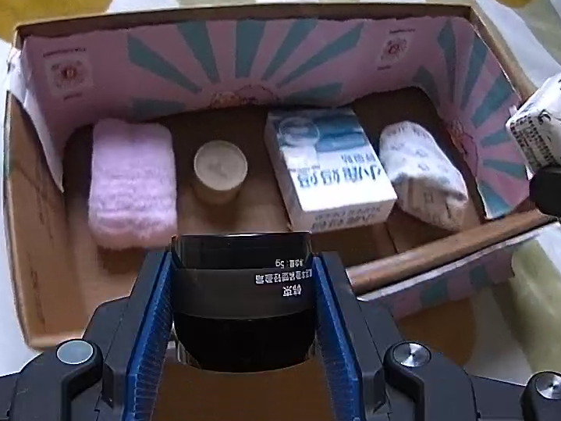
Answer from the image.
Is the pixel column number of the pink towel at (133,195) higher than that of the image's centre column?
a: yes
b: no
b
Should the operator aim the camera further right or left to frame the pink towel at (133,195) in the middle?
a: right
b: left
b
